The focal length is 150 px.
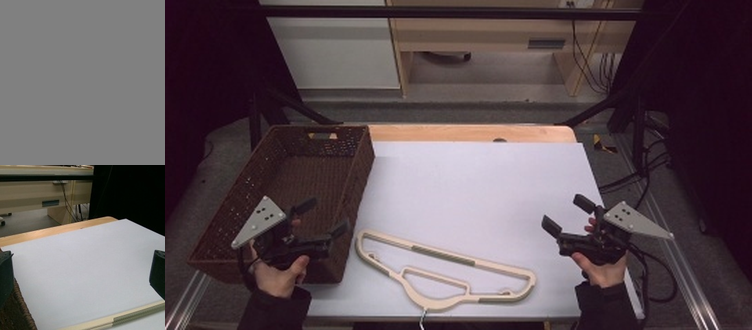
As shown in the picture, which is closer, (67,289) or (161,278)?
(161,278)

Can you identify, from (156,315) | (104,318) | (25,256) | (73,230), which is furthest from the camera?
(73,230)

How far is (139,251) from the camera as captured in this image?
1.718ft

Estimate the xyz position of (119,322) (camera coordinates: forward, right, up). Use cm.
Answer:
(28.8, 6.8, -14.2)

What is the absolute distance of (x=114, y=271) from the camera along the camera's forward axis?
415mm

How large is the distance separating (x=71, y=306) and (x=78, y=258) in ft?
0.538

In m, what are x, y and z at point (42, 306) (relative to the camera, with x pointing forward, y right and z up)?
(0.289, -0.080, -0.118)

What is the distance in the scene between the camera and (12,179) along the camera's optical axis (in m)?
0.996

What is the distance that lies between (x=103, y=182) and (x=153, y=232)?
0.966 meters

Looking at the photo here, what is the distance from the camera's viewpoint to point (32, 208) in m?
1.548

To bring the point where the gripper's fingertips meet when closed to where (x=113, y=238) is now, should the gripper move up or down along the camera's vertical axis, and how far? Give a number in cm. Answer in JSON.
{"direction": "up", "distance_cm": 4.0}

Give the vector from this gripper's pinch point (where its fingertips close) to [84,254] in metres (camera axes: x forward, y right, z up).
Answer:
(0.352, 0.007, -0.013)

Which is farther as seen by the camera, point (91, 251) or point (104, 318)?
point (91, 251)

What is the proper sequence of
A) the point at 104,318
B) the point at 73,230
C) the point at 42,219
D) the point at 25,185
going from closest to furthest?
the point at 104,318 → the point at 73,230 → the point at 25,185 → the point at 42,219

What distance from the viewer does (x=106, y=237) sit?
0.580 meters

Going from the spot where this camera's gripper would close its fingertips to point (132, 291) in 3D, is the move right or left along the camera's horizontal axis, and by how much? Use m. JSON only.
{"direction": "right", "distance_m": 0.120}

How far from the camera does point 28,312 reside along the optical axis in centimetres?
14.6

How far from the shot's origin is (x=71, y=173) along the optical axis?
1405 millimetres

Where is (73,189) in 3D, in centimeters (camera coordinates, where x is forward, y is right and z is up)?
(172.4, -10.3, 67.2)

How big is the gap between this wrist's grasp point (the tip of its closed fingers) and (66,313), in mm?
213

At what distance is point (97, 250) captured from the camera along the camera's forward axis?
495mm

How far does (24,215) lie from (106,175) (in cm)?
134.1

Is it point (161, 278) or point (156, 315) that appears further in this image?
point (156, 315)

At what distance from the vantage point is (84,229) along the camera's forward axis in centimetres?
61.0

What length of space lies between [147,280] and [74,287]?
0.194 meters

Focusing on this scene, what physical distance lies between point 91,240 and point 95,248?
2.04 inches

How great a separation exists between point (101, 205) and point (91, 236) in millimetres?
1031
